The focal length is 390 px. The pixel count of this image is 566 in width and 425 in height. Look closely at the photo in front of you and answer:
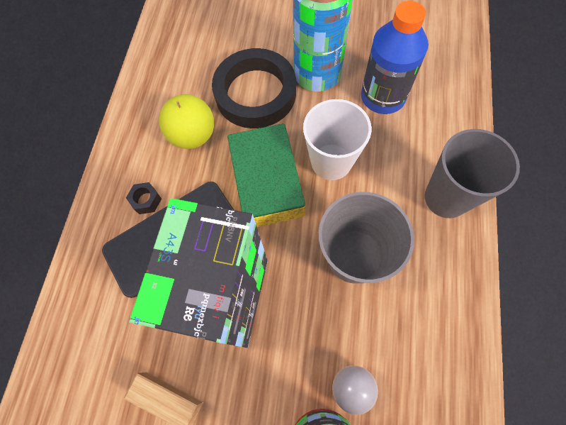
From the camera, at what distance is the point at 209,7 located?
0.578m

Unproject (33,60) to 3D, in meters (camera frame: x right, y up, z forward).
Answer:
(-0.925, 0.562, 1.446)

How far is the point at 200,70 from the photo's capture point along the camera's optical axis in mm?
538

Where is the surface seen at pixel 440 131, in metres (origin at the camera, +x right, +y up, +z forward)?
(0.199, 0.102, 0.491)

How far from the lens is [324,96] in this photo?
0.516 m

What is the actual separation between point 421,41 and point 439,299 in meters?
0.274

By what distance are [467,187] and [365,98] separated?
0.165m

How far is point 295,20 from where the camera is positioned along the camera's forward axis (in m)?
0.428

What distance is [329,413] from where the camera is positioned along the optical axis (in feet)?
1.178

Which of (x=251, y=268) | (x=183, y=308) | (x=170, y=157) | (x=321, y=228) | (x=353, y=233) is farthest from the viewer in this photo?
(x=170, y=157)

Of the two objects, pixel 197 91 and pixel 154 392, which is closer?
pixel 154 392

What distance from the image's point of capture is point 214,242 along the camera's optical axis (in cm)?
28.8

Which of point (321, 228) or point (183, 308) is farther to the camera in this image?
point (321, 228)

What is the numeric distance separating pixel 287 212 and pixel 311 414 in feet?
0.658

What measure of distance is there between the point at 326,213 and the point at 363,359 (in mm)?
158

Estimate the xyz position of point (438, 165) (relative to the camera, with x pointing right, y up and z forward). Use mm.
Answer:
(156, 47, 390)

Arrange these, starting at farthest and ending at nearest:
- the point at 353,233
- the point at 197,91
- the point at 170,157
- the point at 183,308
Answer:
the point at 197,91
the point at 170,157
the point at 353,233
the point at 183,308

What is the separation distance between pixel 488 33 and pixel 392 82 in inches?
8.35

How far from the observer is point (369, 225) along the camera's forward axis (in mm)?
427

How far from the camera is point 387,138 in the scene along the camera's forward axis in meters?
0.491

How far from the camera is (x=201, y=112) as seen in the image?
0.453 metres

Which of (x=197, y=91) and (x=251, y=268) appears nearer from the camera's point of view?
(x=251, y=268)

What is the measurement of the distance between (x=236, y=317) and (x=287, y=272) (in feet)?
0.445
